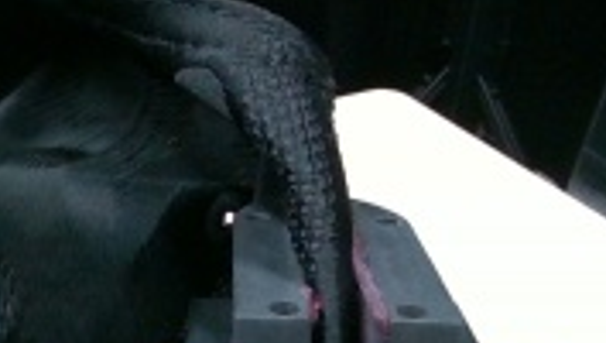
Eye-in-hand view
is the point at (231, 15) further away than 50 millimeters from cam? yep
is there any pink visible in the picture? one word Yes
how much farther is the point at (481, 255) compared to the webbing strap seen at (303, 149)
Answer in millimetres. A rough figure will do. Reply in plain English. I'd say 422 millimeters.
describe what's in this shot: A dark, textured strap-like band bends down into a grey block with pink edging, with a bright white surface to the right and a dark background.
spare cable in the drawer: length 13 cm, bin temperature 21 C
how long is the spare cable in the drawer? The spare cable is 13 cm long.
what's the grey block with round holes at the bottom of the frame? Probably part of the gripper
